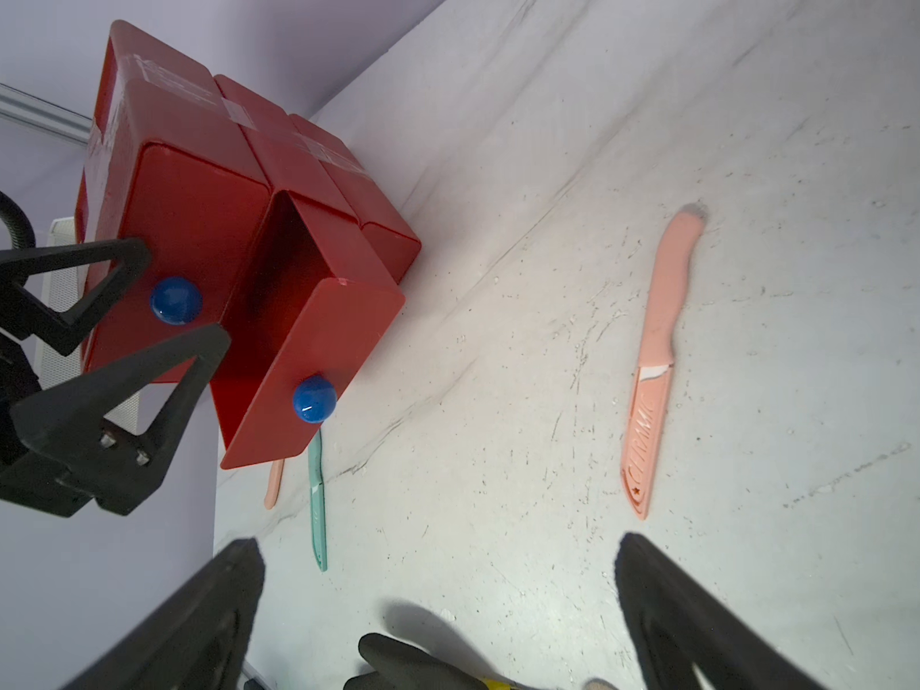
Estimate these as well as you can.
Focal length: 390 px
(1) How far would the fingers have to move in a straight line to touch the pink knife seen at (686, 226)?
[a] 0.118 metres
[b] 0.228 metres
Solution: b
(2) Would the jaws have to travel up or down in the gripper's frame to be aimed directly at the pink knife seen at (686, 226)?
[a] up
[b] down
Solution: a
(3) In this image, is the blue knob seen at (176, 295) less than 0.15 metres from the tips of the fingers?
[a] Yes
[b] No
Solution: b
